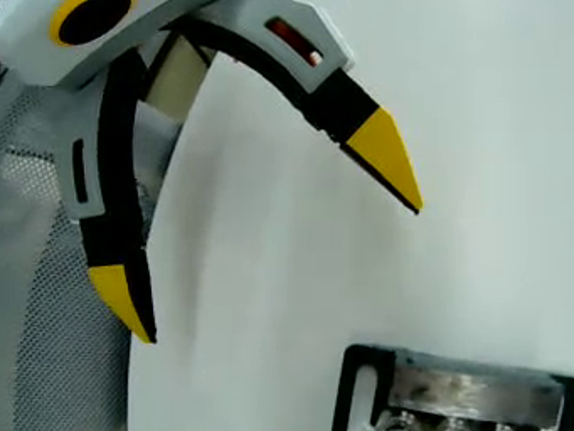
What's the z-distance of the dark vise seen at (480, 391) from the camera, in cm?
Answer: About 11.9 cm.
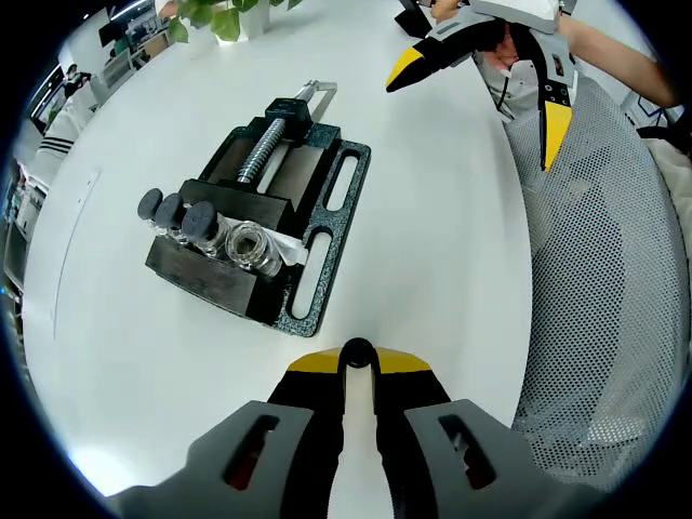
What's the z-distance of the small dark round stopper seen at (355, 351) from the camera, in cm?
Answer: About 12.4 cm.
